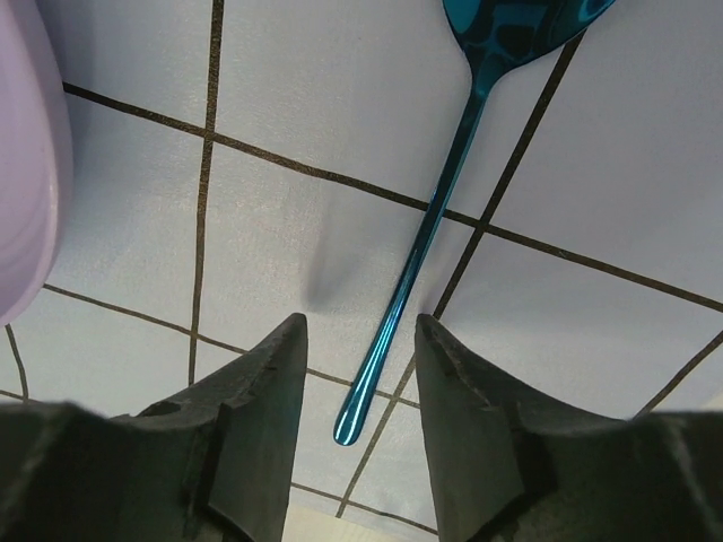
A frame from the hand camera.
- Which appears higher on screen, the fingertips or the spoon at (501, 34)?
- In the photo, the spoon at (501, 34) appears higher than the fingertips.
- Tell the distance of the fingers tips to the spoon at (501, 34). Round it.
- Something like 9 centimetres.
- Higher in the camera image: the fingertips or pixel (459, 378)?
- In the camera image, the fingertips appear higher than pixel (459, 378).
